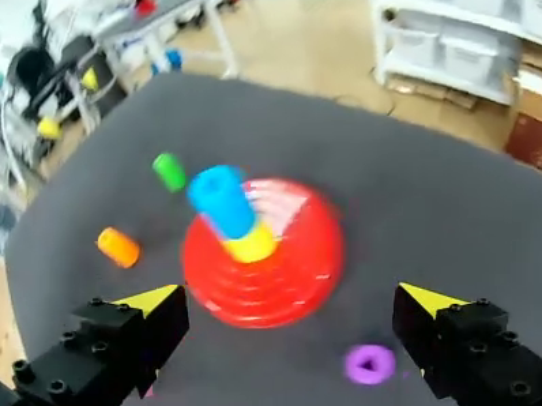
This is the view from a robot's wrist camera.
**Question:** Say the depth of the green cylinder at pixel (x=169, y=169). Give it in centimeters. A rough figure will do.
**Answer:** 37 cm.

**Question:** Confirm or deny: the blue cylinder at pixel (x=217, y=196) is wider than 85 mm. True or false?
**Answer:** False.

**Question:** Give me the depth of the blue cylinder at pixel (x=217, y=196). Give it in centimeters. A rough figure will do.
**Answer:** 21 cm.

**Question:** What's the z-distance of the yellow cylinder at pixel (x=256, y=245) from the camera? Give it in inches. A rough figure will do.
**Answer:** 10 in.

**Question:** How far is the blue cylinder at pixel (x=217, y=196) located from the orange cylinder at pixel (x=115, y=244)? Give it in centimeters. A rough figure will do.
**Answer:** 20 cm.

